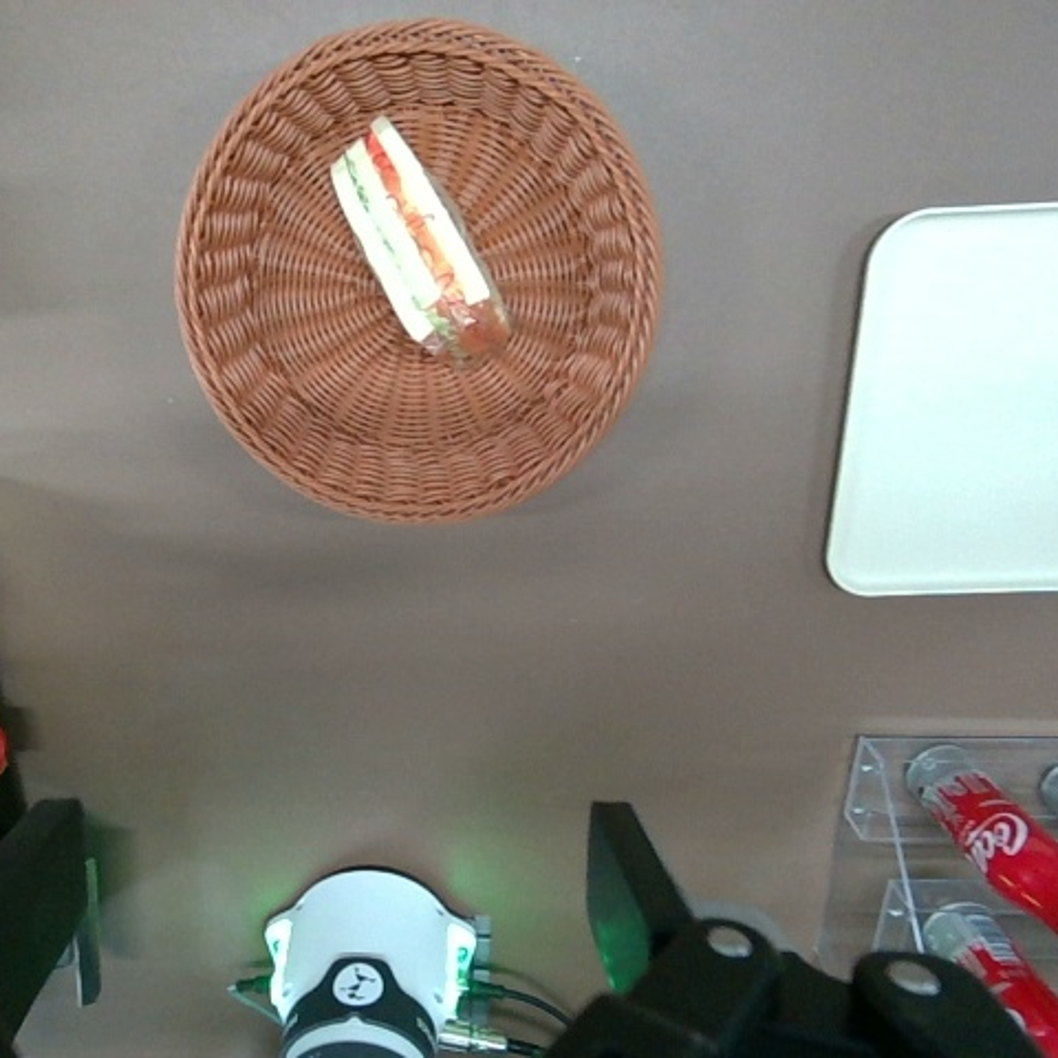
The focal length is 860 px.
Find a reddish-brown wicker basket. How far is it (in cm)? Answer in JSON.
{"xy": [393, 435], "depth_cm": 59.4}
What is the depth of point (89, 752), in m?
0.720
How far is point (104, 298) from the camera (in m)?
0.582
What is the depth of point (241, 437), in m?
0.558
